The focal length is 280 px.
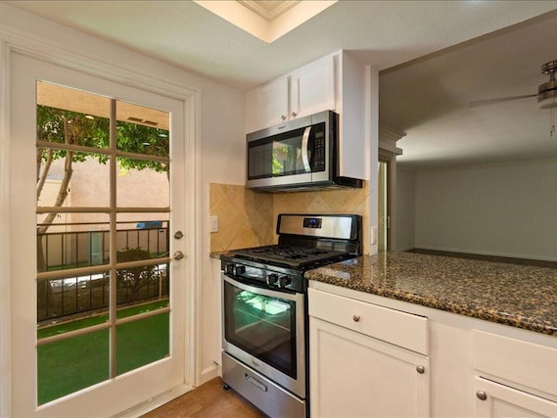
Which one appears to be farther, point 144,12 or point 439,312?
point 144,12

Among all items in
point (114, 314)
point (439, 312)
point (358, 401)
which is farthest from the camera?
point (114, 314)

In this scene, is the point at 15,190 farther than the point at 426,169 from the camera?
No

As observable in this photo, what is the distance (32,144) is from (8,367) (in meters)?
1.08

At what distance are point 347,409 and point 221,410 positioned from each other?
0.86 metres

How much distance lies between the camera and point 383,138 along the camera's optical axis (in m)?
3.96

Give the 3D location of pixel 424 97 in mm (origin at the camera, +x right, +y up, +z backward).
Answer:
(1477, 1127, -2837)

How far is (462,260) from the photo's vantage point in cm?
164

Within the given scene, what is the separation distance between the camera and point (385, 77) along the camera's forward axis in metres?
2.46

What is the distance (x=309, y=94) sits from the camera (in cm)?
184

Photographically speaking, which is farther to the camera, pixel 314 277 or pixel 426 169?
pixel 426 169

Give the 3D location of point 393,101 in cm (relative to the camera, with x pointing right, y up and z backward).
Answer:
(121, 114, -297)

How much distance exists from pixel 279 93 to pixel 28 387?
2210mm

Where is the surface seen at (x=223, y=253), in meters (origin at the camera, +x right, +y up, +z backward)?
(-0.39, -0.32, -2.05)

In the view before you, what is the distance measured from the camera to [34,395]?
145cm

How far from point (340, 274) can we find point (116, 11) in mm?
1665

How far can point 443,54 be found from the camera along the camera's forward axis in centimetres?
201

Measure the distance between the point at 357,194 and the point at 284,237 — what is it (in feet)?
2.37

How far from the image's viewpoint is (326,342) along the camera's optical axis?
1.36 meters

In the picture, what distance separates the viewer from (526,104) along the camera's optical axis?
3.04 meters

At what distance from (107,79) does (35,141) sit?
519 mm

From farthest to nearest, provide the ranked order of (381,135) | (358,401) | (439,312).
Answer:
(381,135)
(358,401)
(439,312)

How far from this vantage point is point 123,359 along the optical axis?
174cm
